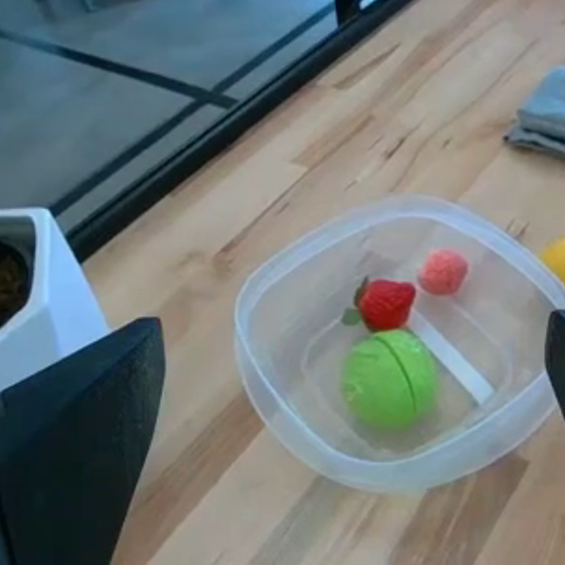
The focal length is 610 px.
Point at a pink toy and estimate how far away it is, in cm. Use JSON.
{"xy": [446, 267], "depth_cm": 38.6}
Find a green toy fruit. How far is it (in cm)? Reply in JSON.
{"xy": [388, 375], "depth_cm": 31.2}
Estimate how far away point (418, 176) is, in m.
0.493
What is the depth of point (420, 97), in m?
0.576
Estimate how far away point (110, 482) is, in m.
0.084
